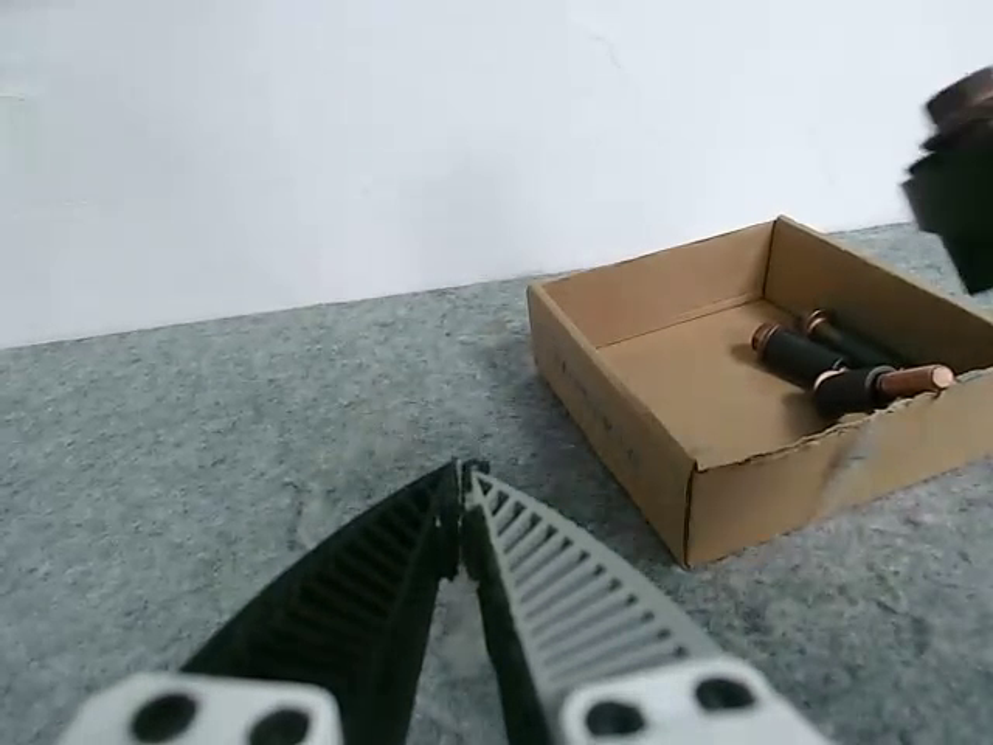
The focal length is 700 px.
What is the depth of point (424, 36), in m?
0.392
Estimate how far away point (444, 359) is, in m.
0.396
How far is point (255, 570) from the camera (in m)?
0.281
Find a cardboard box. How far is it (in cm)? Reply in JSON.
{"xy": [719, 489], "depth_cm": 23.5}
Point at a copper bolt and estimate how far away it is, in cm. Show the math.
Pixel: (902, 384)
Edge pixels: (877, 387), (953, 375)
Span in the image = sqrt((953 - 877)^2 + (387 - 375)^2) = 77 px
Real span: about 2.8 cm
Distance from the camera = focal length * real span / span in the image = 700 * 2.8 / 77 = 25.5 cm
